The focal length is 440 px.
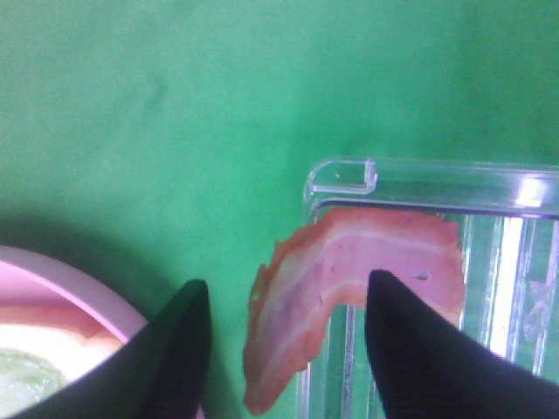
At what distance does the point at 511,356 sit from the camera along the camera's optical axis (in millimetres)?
192

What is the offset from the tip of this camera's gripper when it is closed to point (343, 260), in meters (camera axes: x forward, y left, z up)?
(0.054, -0.025, 0.005)

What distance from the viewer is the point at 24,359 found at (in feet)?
0.643

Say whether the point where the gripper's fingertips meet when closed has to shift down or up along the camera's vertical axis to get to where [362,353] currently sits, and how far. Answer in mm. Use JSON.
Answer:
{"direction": "down", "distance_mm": 42}

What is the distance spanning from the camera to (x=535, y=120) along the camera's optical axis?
172mm

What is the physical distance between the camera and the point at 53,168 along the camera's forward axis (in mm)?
211

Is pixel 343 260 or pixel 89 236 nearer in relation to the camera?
pixel 343 260

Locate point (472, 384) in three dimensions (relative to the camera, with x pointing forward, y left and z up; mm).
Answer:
(68, -30, -29)

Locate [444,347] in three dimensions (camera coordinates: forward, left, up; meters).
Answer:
(0.080, -0.030, -0.028)

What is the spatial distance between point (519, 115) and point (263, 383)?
0.464 feet

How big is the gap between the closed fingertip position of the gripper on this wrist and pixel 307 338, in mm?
23

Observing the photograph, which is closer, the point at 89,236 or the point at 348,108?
the point at 348,108

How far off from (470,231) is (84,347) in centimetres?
17.1

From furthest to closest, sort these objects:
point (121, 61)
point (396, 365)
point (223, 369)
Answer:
point (223, 369), point (121, 61), point (396, 365)

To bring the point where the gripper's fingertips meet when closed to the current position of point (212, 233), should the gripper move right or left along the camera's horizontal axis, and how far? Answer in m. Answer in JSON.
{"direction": "left", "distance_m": 0.031}

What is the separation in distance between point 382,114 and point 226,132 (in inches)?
2.65

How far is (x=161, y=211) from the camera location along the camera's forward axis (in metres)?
0.206

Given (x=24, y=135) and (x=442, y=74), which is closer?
(x=442, y=74)

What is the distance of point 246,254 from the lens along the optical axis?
0.203 m

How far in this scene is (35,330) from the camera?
0.192 metres

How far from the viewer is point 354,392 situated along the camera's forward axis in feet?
0.679

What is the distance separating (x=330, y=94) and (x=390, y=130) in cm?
2.9

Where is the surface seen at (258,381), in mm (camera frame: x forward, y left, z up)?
(103, 5, -44)

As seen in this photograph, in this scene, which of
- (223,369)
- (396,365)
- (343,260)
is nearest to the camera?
(396,365)

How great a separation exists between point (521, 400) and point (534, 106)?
0.465 feet

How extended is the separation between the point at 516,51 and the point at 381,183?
2.80 inches

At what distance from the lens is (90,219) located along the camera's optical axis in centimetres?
21.2
